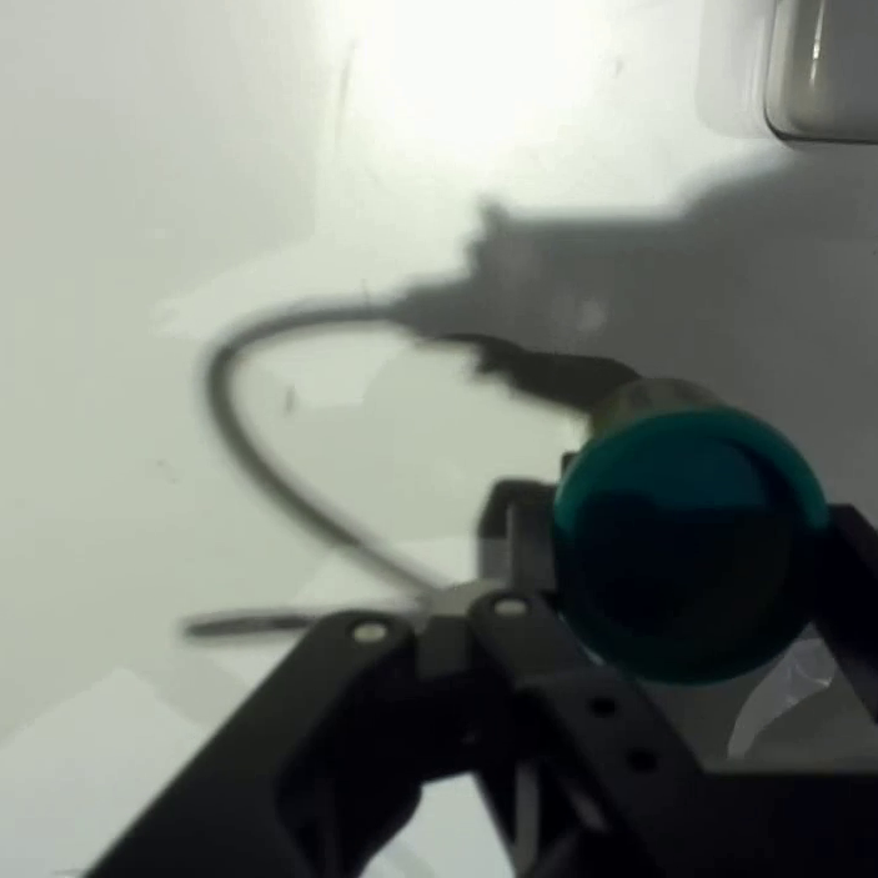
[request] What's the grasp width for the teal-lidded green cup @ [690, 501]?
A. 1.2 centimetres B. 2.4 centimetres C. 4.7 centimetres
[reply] C
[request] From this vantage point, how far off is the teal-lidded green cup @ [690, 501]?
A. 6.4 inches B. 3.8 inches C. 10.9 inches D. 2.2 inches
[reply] A
